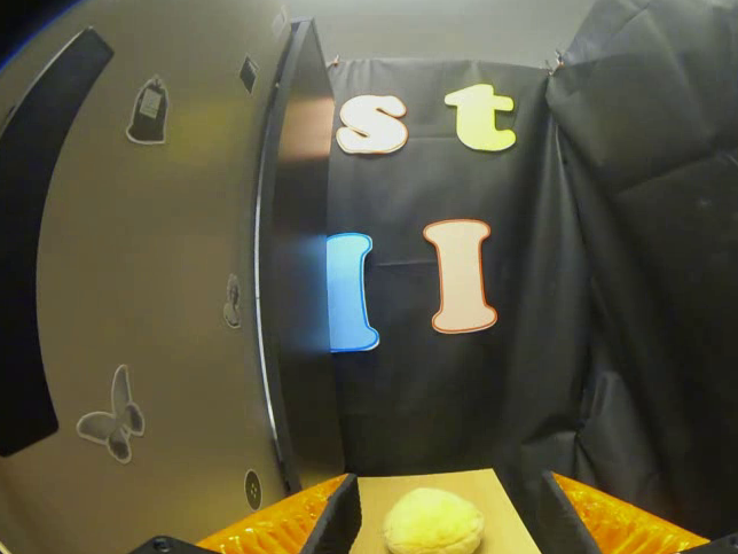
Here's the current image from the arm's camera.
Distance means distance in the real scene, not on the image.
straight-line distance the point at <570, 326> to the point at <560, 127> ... 66.3 cm.
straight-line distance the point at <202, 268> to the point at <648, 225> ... 68.8 cm.
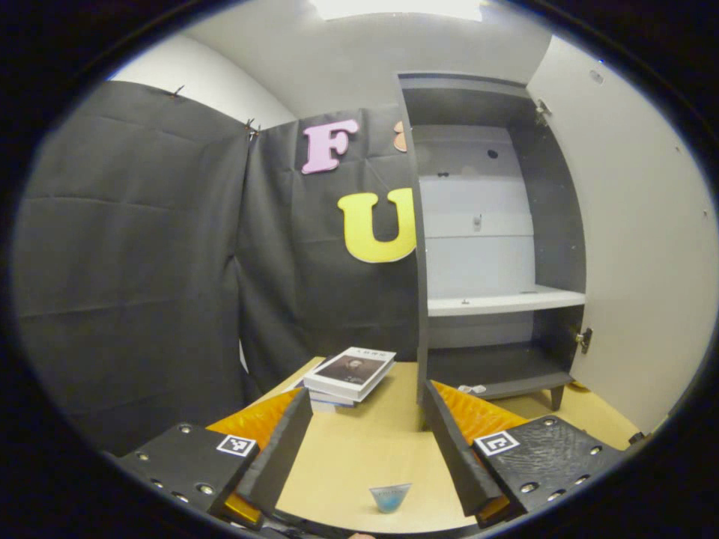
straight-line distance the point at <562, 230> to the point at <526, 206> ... 22.5 cm.
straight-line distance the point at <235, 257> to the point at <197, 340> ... 47.5 cm.
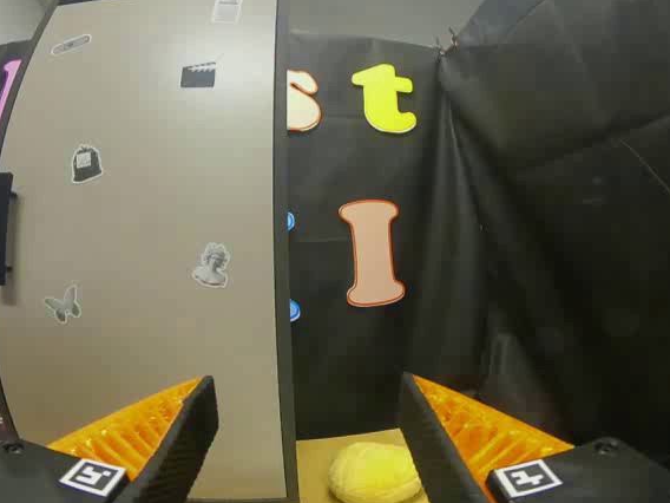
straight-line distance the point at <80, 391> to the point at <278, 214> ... 33.9 cm.
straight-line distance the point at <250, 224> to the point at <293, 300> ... 75.3 cm.
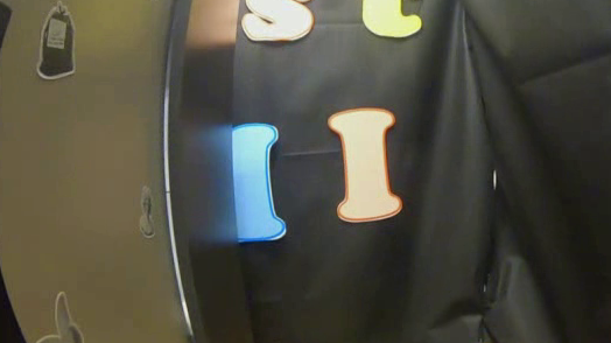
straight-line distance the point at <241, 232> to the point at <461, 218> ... 57.5 cm.
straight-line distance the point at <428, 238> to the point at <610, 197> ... 57.7 cm.
